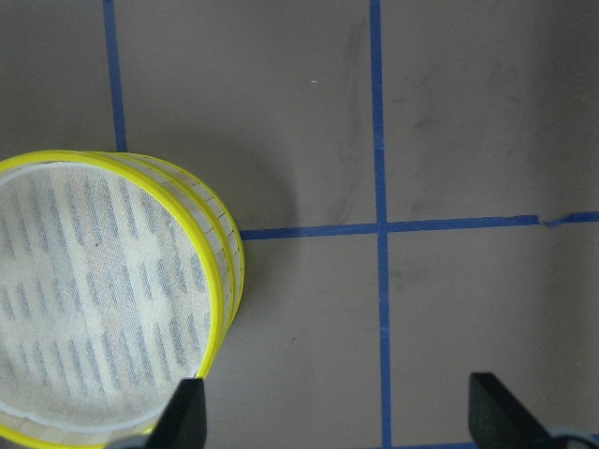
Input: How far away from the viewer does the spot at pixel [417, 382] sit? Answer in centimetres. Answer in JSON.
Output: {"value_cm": 44.2}
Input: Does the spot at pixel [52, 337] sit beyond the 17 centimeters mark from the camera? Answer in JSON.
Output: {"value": true}
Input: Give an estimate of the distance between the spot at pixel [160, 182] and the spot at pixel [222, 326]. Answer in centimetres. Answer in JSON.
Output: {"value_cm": 11.1}
